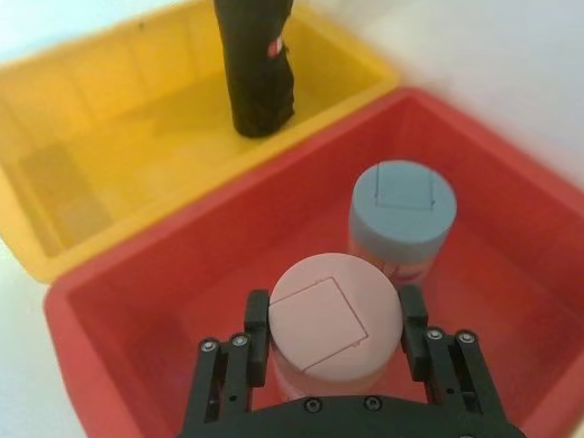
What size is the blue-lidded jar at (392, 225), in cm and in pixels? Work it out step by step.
True size ≈ 5.3 cm
Edge pixels: (376, 259), (423, 165)
Size in the image = √((423 − 376)² + (259 − 165)²) = 105 px
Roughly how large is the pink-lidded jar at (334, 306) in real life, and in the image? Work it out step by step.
True size ≈ 4.9 cm
Edge pixels: (329, 252), (342, 388)
Size in the image = √((342 − 329)² + (388 − 252)²) = 137 px
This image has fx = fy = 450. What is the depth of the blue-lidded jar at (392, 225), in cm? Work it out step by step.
Distance from the camera = focal length × true size / size in the image = 450 × 5.3 / 105 = 22.7 cm
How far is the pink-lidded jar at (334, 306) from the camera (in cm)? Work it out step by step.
Distance from the camera = focal length × true size / size in the image = 450 × 4.9 / 137 = 16.1 cm
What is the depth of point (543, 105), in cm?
24.4
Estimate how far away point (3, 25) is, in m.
0.44
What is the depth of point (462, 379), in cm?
13.6
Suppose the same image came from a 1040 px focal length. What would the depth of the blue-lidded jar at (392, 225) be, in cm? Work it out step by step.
Distance from the camera = focal length × true size / size in the image = 1040 × 5.3 / 105 = 52.5 cm
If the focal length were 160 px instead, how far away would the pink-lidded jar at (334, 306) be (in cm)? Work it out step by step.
Distance from the camera = focal length × true size / size in the image = 160 × 4.9 / 137 = 5.7 cm
